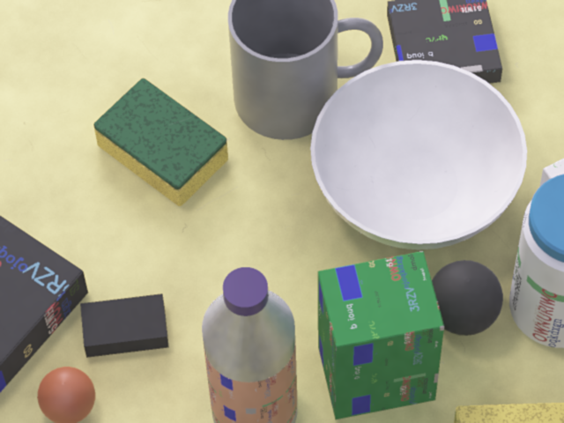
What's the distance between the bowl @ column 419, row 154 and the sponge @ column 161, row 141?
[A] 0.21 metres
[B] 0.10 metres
A
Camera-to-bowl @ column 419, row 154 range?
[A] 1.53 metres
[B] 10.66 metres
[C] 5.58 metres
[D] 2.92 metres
A
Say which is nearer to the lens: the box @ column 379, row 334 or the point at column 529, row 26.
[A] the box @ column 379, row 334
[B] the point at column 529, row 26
A
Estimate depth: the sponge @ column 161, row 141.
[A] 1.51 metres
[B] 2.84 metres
A
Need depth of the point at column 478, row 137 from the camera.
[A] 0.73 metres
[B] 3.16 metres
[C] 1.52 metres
C
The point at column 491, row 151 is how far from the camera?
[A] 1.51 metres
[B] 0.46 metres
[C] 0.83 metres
A
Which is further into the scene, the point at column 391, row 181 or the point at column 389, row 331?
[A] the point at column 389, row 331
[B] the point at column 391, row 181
B
